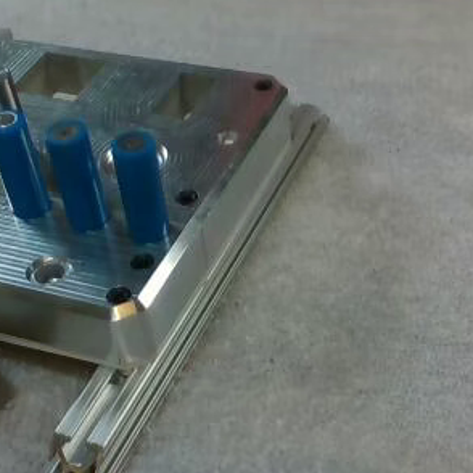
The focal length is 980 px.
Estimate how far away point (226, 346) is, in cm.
45.9
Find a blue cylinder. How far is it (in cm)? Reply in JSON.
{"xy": [18, 160], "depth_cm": 42.6}
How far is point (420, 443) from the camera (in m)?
0.409
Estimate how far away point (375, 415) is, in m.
0.421
